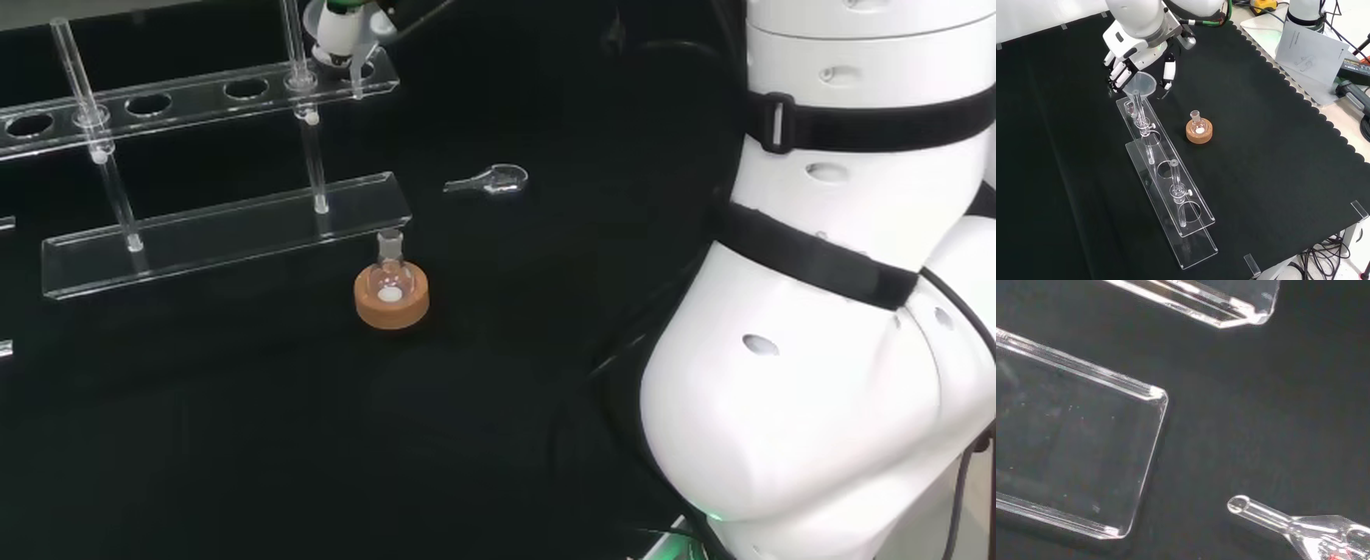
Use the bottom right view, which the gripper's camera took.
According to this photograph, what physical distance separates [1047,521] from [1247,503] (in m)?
0.109

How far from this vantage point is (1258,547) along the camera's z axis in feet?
1.154

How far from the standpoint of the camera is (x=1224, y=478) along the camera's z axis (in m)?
0.365

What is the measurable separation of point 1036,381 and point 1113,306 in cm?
7.5

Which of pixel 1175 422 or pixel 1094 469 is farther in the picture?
pixel 1175 422

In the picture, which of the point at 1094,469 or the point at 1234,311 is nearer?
the point at 1234,311

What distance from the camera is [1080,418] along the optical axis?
0.353 meters

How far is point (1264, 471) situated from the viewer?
0.376 meters

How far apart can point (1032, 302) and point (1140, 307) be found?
0.217ft

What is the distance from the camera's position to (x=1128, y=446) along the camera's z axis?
0.354 meters

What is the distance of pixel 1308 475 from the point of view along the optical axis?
0.384 m

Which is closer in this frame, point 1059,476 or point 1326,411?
point 1059,476

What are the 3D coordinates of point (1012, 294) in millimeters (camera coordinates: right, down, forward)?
(-100, -75, 377)

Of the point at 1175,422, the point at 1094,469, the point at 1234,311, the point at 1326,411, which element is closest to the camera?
the point at 1234,311

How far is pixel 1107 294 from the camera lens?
39.8cm

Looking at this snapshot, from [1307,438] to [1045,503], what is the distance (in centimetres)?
17.0

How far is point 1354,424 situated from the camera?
0.414 m

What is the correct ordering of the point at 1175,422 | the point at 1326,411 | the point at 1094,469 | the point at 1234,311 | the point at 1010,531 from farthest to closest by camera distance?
the point at 1326,411 → the point at 1175,422 → the point at 1094,469 → the point at 1010,531 → the point at 1234,311

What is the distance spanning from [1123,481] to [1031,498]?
0.049 metres

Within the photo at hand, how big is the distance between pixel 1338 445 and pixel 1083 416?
0.167 m

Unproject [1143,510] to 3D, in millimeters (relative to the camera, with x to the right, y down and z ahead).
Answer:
(-22, 50, 341)

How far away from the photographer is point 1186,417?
1.232 ft

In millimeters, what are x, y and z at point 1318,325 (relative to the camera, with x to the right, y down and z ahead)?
(99, -70, 445)
